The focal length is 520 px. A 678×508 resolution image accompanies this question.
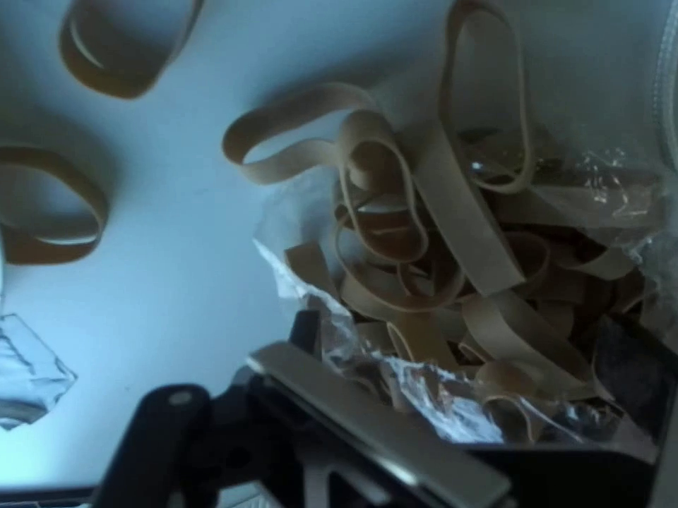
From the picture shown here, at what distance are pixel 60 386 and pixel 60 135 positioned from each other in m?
0.136

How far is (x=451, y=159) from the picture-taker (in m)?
0.143

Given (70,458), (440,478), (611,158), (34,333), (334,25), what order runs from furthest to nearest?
(70,458) → (34,333) → (611,158) → (334,25) → (440,478)

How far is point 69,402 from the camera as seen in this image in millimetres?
257

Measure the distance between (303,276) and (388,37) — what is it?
87 mm

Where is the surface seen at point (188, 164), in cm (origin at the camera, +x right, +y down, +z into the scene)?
(-5.0, -3.0, 17.4)

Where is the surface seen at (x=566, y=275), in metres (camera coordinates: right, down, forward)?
(0.077, 0.007, 0.173)

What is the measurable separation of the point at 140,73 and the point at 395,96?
2.97 inches

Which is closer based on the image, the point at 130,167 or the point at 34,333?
the point at 130,167

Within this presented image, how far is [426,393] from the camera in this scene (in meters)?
0.181

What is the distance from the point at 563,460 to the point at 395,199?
9.0 cm

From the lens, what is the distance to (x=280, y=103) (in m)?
0.160

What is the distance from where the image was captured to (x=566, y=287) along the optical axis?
173mm

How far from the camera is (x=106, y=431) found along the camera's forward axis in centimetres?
27.7

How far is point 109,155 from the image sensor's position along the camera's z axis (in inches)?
6.70

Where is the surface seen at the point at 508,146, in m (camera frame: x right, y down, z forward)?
(0.055, -0.035, 0.165)

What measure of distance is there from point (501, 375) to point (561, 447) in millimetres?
80

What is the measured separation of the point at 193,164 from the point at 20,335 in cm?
11.7

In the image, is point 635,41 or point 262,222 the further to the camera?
point 262,222

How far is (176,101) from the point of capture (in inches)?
6.29

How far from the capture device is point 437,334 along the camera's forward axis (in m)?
0.174

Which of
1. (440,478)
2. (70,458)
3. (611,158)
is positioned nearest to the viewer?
(440,478)

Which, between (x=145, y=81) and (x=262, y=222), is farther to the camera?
(x=262, y=222)
